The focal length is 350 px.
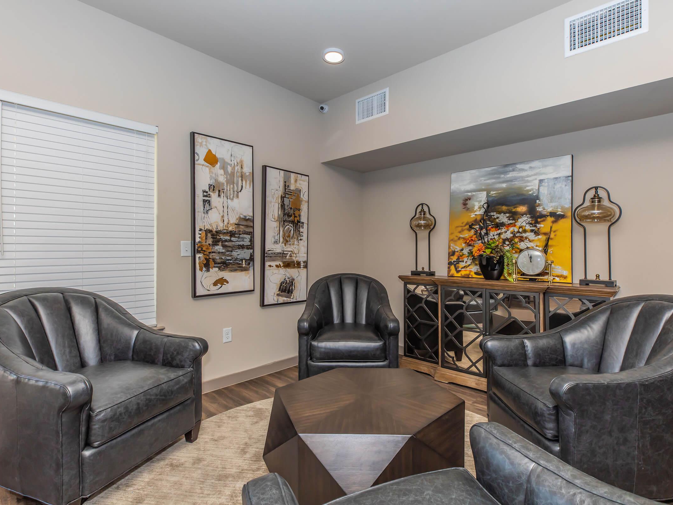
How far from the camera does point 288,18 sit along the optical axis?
246cm

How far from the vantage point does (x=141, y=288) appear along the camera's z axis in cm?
266

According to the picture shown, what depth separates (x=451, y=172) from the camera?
3.59m

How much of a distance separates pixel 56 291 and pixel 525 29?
347 centimetres

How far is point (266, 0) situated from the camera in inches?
90.0

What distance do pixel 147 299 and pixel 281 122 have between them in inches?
80.5

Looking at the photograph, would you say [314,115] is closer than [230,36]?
No

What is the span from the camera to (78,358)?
6.75ft

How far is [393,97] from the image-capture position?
320cm

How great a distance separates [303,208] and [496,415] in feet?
8.31

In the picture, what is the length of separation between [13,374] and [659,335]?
9.83ft

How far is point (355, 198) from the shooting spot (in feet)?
14.2

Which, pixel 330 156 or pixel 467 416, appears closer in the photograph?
pixel 467 416

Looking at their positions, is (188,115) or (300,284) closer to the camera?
(188,115)

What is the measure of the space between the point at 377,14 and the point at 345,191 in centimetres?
203

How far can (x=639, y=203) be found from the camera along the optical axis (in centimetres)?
253

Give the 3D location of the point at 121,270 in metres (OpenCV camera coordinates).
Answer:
(-1.54, 0.13, 2.56)

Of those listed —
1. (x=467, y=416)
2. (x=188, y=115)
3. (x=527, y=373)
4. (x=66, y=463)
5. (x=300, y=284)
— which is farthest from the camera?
(x=300, y=284)

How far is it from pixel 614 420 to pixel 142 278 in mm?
2925

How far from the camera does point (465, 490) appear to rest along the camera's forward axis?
95 cm

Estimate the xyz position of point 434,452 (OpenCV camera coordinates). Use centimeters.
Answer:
(40, 81, 141)

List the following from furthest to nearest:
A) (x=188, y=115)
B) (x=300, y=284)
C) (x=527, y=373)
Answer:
1. (x=300, y=284)
2. (x=188, y=115)
3. (x=527, y=373)

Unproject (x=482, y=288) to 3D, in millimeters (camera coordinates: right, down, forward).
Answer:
(1218, 297, 2886)
